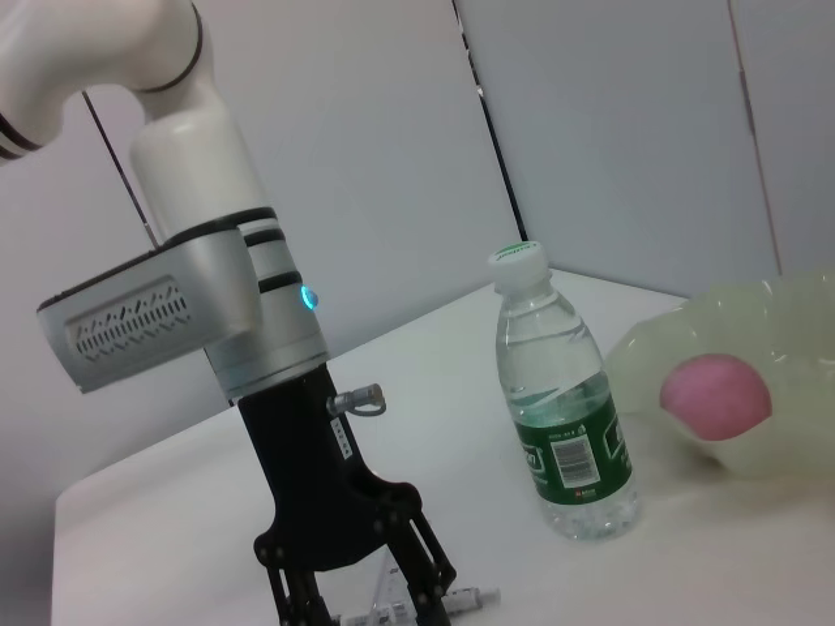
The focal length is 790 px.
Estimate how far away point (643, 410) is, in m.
0.484
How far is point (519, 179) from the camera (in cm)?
94.6
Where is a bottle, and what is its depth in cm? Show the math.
Position in the image: (565, 412)
Edges: (509, 246), (606, 537)
Apparent size = sqrt((606 - 509)^2 + (537 - 246)^2) = 307 px
True size ≈ 18.5 cm
Depth = focal length * true size / apparent size = 790 * 18.5 / 307 = 47.6 cm
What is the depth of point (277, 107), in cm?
84.9
